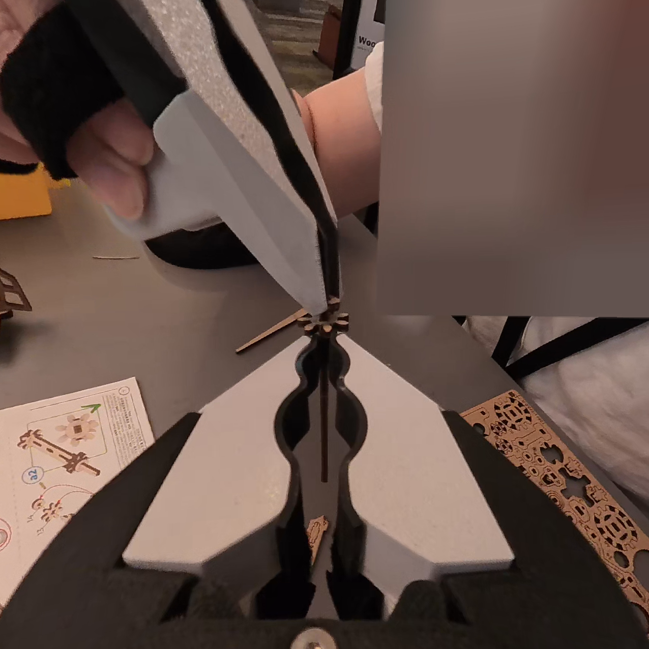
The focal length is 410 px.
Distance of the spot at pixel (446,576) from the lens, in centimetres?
5.9cm
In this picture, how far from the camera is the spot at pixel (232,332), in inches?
12.4in
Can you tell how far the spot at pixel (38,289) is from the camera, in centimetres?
30.4cm
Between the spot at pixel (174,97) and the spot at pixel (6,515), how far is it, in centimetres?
21.7cm
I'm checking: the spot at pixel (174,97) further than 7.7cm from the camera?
Yes
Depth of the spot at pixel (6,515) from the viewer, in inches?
7.7in
